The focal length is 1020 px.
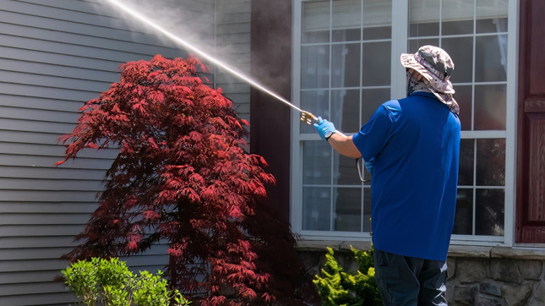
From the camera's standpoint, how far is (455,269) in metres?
8.21

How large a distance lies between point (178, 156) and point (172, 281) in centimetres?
93

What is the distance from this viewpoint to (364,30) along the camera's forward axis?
900 centimetres

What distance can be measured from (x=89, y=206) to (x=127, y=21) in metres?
1.70

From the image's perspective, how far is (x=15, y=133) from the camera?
8.64 metres

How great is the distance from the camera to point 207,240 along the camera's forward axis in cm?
783

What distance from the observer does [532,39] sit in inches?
312

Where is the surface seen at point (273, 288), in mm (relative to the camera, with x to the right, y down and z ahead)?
(11, 1045, 7939)

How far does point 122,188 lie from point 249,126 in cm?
202

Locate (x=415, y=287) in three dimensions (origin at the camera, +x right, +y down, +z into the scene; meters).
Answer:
(0.81, 0.77, 5.78)

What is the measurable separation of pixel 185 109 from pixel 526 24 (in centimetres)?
275

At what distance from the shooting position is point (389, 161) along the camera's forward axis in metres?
5.84

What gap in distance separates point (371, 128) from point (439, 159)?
0.46 m

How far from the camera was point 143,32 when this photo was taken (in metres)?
9.59

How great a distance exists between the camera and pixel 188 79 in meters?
8.11

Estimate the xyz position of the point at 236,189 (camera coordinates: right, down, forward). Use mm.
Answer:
(-270, 284, 7986)

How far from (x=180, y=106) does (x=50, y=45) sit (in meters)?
1.55

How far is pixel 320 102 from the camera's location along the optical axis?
30.6ft
